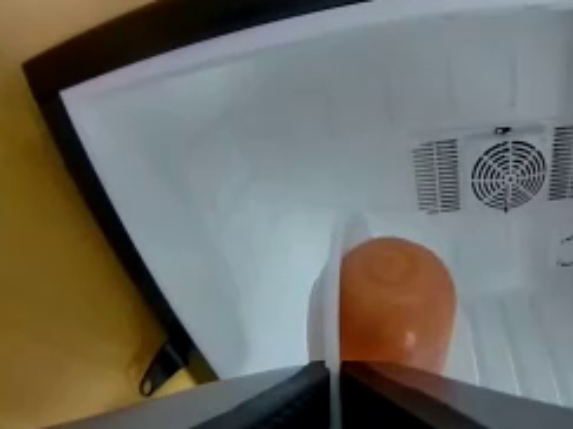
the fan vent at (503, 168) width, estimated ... 80 mm
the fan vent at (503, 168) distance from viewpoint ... 349 mm
